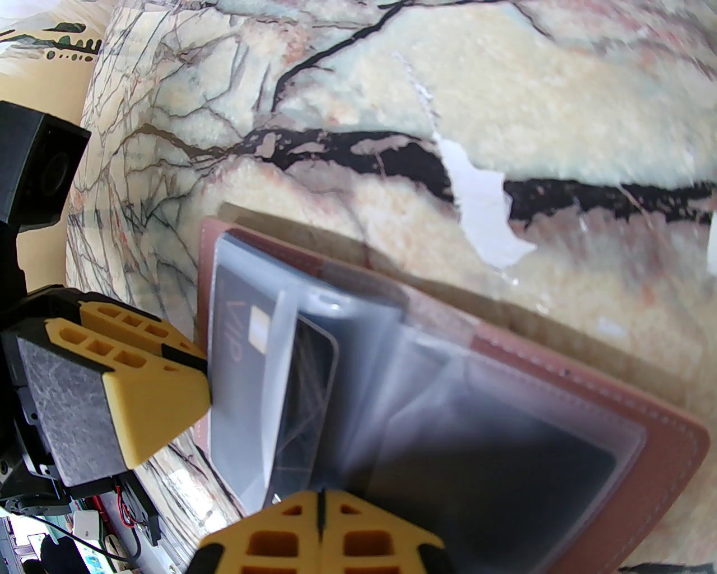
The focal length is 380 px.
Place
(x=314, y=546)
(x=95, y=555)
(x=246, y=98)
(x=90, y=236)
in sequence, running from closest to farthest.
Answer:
(x=314, y=546), (x=246, y=98), (x=90, y=236), (x=95, y=555)

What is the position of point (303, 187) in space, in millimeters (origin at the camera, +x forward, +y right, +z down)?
(104, -5, -29)

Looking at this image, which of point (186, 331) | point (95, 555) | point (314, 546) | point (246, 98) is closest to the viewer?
point (314, 546)

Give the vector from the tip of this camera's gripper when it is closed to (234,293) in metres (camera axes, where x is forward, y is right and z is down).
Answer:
(0.019, -0.028, -0.048)

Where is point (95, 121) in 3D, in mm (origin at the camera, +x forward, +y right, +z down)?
(294, -228, -169)

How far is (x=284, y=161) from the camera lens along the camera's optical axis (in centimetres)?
10.9

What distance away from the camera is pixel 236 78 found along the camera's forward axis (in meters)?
0.124

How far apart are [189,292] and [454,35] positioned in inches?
5.44

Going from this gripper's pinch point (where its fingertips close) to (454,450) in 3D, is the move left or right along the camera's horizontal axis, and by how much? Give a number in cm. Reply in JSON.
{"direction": "right", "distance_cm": 2.6}

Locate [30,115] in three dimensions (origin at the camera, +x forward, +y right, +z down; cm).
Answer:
(8.5, -10.0, -6.0)

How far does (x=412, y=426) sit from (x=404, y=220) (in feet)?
0.152

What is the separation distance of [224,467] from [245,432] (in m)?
0.029

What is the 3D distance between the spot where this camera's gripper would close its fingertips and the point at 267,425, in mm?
25

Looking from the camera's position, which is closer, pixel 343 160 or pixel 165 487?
pixel 343 160

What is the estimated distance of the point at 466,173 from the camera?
0.072 meters

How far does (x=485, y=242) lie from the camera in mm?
71

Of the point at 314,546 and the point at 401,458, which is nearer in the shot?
the point at 314,546

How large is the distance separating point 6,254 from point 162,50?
150mm

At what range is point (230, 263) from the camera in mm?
108

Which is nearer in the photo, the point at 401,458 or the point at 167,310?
the point at 401,458

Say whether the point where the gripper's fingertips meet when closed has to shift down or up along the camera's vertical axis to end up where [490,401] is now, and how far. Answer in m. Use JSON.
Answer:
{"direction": "up", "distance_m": 0.027}

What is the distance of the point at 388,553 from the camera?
0.063 metres

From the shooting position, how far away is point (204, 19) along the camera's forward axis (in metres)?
0.142

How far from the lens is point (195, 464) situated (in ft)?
0.566

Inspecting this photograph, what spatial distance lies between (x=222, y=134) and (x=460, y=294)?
10.6cm

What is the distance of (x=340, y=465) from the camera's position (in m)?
0.092

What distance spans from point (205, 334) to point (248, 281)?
0.163 feet
